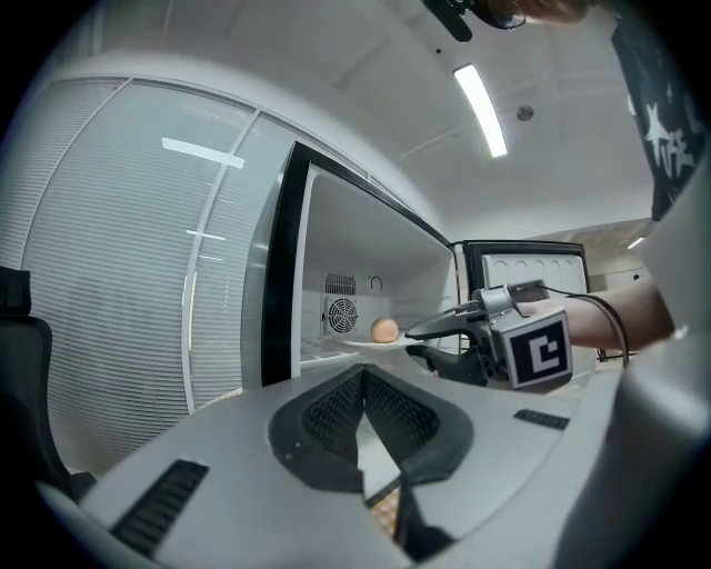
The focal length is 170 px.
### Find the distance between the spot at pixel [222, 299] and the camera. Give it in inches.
Approximately 25.5 in.

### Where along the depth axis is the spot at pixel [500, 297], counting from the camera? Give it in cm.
Looks like 16.7 cm.

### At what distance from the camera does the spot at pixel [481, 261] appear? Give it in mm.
That's 337 mm.

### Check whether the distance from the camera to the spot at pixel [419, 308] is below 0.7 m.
Yep.

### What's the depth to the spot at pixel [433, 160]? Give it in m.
It's about 2.257 m away.

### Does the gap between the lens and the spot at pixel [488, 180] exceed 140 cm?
Yep.

